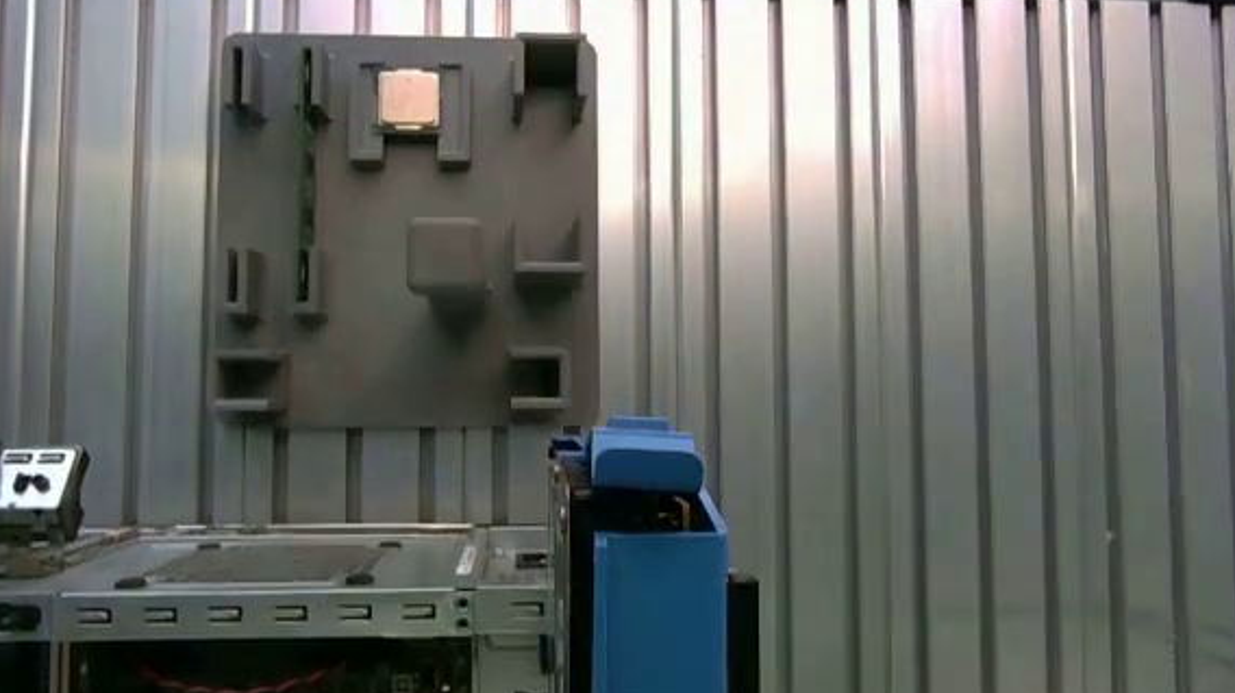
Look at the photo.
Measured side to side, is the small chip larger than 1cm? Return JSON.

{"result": true}

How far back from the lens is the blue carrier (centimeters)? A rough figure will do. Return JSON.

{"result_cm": 13}

